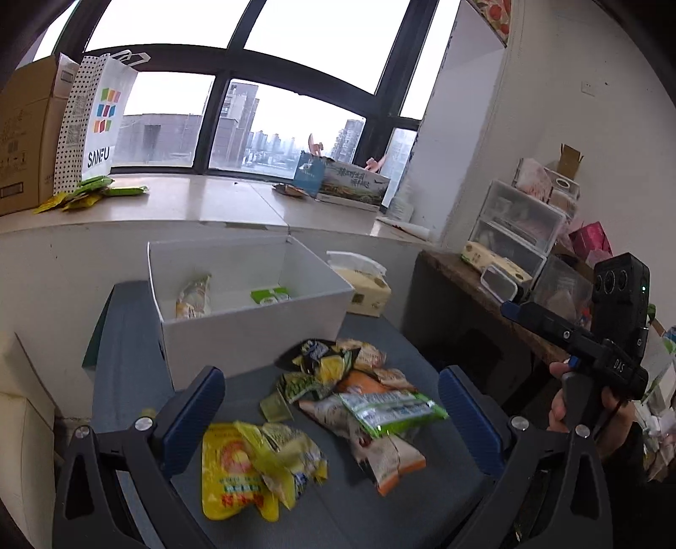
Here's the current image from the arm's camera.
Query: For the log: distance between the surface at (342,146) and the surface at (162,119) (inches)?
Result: That's roughly 31.7 inches.
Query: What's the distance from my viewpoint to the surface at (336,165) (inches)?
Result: Roughly 32.6 inches from the viewpoint.
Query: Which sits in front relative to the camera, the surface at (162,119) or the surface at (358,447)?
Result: The surface at (358,447) is in front.
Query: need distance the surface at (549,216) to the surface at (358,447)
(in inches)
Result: ~36.5 inches
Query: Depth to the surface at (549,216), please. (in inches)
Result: About 25.2 inches.
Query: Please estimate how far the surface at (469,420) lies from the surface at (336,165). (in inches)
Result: That's roughly 35.2 inches.
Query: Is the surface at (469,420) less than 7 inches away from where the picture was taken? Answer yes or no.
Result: yes
